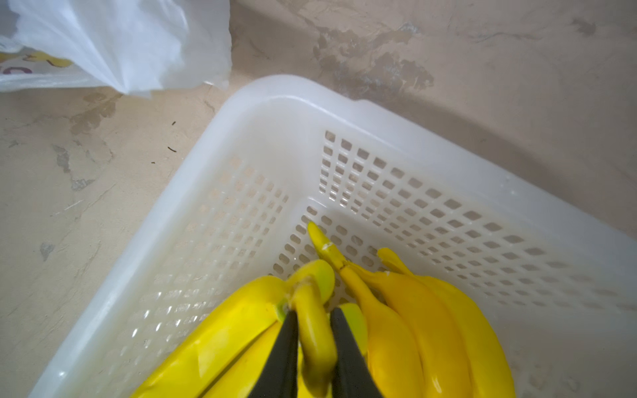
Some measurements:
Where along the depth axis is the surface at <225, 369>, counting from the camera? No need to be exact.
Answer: around 0.13 meters
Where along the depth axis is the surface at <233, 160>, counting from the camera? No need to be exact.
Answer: around 0.13 meters
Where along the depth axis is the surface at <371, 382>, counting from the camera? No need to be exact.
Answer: around 0.06 meters
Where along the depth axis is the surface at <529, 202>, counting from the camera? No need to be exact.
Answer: around 0.10 meters
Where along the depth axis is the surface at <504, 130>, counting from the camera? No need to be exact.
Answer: around 0.21 meters
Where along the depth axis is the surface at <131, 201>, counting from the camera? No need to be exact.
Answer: around 0.24 meters
